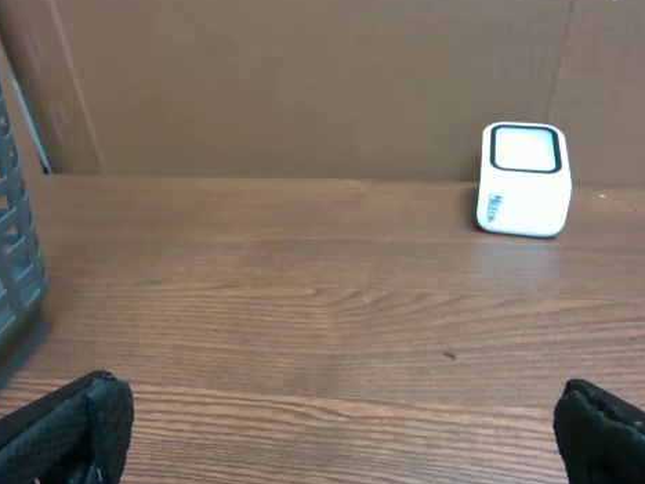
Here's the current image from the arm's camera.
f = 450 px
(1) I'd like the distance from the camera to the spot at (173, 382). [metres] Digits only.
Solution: 0.323
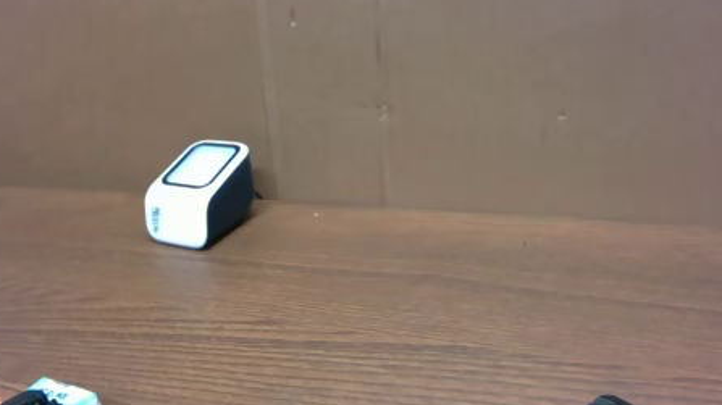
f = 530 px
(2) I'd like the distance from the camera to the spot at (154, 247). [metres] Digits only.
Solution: 0.580
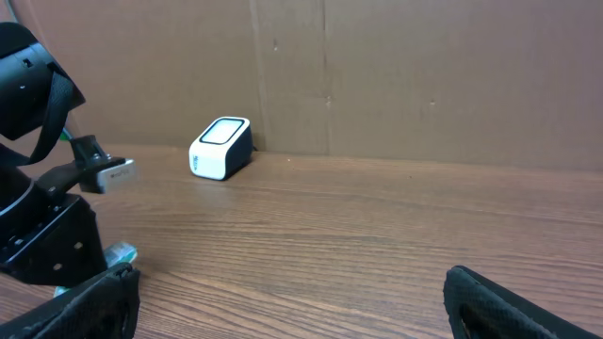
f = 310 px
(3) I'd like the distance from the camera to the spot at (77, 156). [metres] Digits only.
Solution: 0.297
